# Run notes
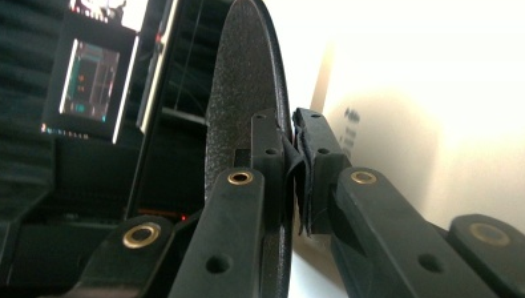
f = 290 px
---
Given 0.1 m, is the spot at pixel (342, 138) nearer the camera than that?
no
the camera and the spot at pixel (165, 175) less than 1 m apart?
no
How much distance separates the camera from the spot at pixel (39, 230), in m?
1.24 m
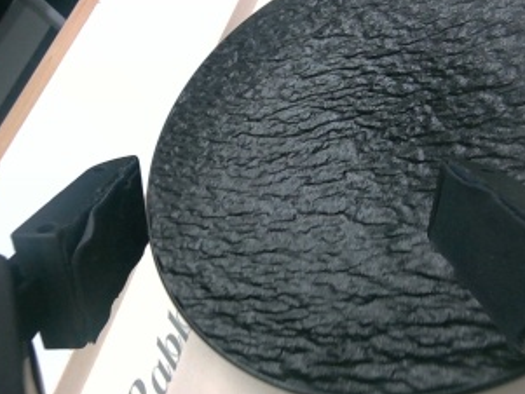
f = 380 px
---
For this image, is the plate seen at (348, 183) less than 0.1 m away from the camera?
no
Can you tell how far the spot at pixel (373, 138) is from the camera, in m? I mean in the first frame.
0.21 m
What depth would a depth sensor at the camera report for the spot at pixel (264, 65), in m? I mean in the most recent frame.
0.20 m
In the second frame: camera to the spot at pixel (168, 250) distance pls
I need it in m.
0.17 m
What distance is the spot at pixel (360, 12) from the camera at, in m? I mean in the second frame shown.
0.18 m
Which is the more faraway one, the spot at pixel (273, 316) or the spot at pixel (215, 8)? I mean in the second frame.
the spot at pixel (215, 8)
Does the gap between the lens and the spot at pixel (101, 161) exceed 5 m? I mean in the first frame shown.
no
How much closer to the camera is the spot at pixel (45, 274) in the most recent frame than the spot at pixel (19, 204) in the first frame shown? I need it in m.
1.65 m
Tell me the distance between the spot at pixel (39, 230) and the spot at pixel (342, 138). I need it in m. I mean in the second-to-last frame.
1.47 m
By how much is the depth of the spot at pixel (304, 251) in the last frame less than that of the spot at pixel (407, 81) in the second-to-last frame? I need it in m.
0.04 m
